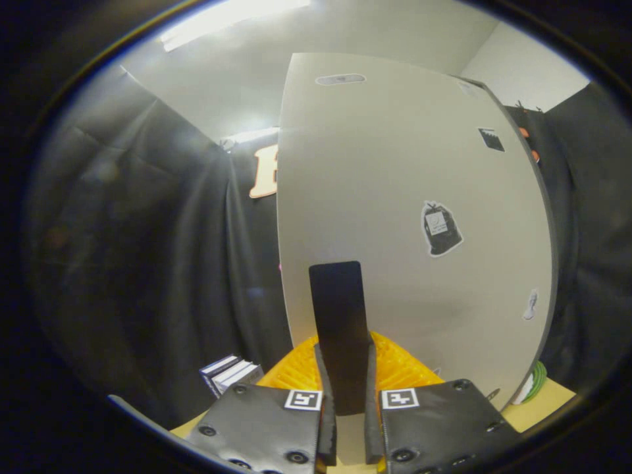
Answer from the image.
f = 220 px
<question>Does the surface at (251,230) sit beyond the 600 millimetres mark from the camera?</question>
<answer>yes</answer>
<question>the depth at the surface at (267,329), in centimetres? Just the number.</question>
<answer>82</answer>
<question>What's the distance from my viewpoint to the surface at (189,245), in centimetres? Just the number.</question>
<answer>80</answer>
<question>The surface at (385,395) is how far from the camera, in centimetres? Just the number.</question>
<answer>6</answer>
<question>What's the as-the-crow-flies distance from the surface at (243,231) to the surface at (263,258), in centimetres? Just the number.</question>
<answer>18</answer>
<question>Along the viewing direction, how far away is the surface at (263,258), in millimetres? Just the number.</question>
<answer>918</answer>
